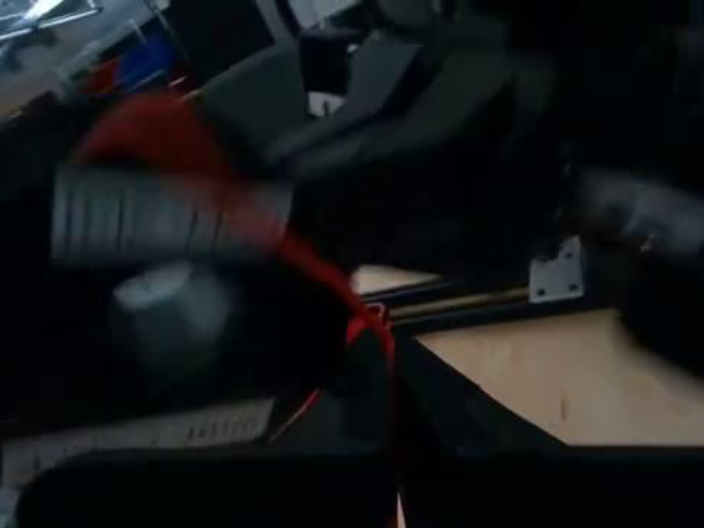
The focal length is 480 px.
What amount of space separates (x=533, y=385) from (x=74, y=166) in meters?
0.418

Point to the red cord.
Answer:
[373, 320]

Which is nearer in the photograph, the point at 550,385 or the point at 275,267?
the point at 275,267

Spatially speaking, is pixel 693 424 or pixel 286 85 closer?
pixel 693 424

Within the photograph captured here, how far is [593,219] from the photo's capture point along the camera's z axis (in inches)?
4.44

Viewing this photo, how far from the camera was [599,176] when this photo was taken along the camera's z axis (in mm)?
111

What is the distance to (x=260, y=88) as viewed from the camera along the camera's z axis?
137.6 cm

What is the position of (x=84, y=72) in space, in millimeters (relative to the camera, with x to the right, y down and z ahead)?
(-2732, -1952, 4808)

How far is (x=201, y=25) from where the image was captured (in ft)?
13.375

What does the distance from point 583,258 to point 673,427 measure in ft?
0.622

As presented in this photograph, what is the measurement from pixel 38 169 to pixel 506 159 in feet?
0.314

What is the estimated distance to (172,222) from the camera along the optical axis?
91mm

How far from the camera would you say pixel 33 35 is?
464.3cm

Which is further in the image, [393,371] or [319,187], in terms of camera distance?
[319,187]

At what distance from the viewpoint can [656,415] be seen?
35.2 centimetres

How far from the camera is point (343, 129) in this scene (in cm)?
11.5

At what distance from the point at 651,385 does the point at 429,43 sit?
0.361 metres

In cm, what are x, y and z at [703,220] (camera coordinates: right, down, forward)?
(7.0, -0.9, 9.4)
